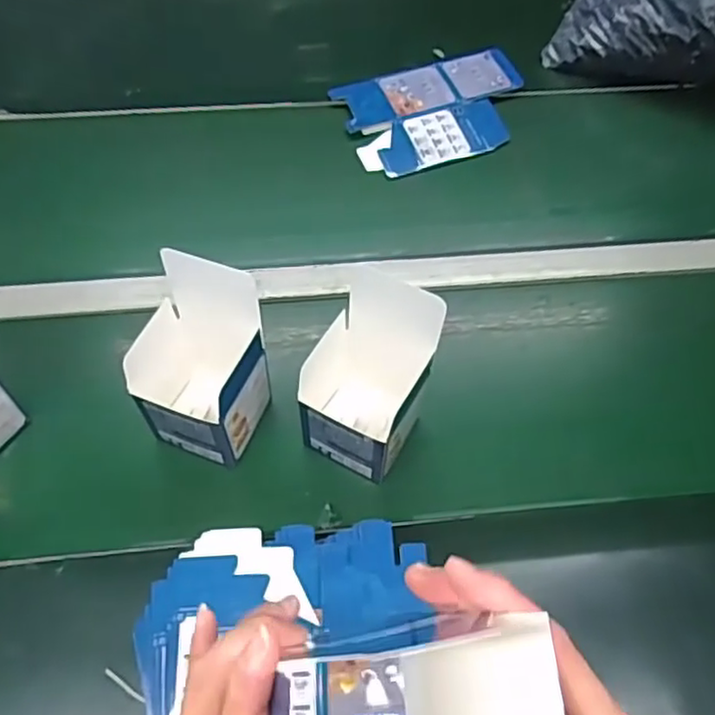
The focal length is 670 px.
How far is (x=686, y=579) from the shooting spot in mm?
554

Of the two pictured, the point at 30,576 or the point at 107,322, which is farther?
the point at 107,322

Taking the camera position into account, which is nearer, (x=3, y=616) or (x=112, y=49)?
(x=3, y=616)

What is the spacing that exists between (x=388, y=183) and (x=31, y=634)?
22.06 inches

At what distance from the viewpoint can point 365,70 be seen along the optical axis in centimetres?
95.7

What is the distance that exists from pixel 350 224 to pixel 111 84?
34.4 cm

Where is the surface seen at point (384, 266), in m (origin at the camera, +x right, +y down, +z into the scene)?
(0.029, -0.098, 0.717)

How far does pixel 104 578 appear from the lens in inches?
21.74

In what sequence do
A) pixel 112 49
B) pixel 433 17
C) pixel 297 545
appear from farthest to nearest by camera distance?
pixel 433 17 → pixel 112 49 → pixel 297 545

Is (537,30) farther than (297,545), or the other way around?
(537,30)

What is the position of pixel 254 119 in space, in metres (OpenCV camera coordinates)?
(-0.120, -0.278, 0.779)

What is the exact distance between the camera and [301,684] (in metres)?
0.452

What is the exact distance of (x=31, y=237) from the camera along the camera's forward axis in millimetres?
790

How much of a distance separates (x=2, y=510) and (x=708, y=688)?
645mm

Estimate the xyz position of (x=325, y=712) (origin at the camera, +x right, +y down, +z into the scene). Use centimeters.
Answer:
(-2.1, 23.8, 44.6)

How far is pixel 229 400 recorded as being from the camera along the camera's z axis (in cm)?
52.7

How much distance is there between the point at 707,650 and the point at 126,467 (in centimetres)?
54.9

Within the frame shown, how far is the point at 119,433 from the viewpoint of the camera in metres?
0.671

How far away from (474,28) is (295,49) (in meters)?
0.261

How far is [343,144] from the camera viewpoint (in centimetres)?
78.5

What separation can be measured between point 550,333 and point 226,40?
52.2cm

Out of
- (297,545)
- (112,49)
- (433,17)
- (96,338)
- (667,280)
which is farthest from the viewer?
(433,17)

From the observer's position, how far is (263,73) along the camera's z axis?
817 millimetres
